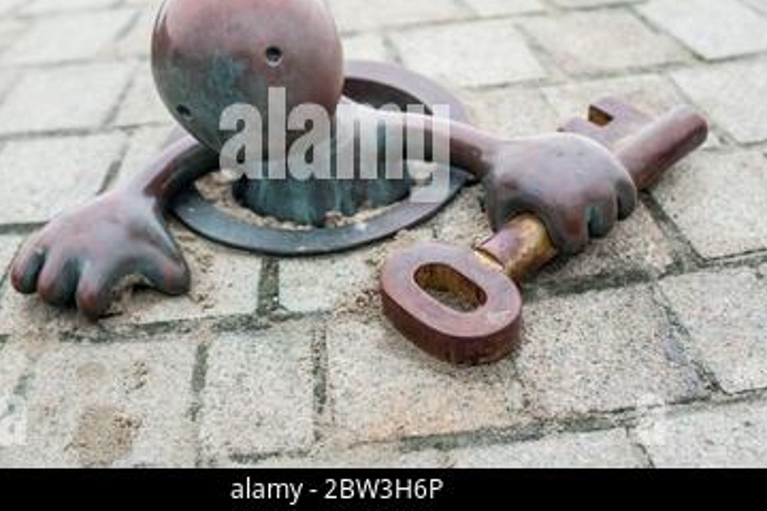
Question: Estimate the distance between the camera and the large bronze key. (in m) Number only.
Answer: 1.35

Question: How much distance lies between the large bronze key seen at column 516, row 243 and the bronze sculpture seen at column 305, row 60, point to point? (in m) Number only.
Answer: 0.28

